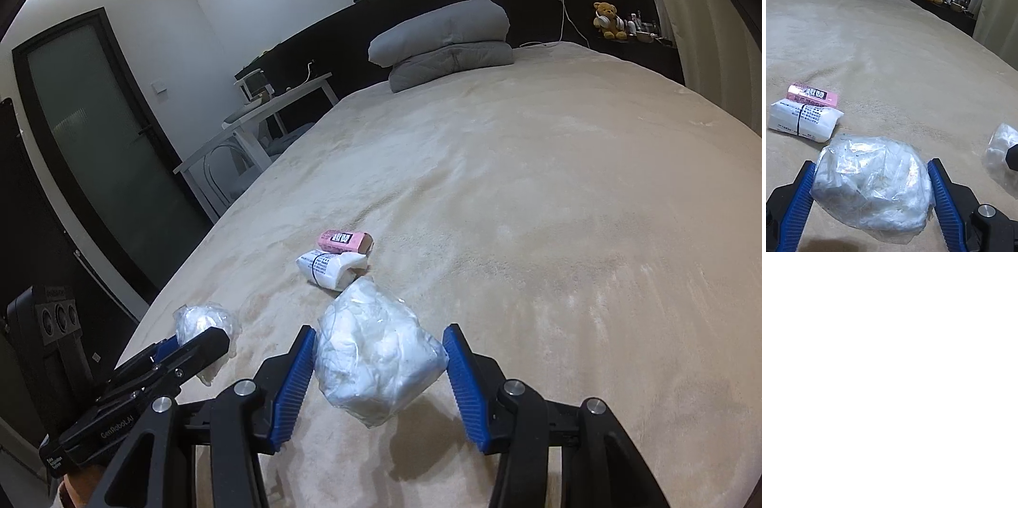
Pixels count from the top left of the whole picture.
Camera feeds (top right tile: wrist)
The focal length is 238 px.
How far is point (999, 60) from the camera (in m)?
0.885
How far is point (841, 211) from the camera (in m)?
0.095
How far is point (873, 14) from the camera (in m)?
0.889
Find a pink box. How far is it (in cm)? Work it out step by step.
Location: (813, 96)
Edge pixels: (787, 90), (837, 103)
Apparent span = sqrt((837 - 787)^2 + (103 - 90)^2) = 52 px
Actual span ≈ 6.5 cm
Depth = focal length * actual span / apparent span = 238 * 6.5 / 52 = 29.8 cm
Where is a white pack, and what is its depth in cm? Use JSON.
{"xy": [804, 119], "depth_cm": 25.4}
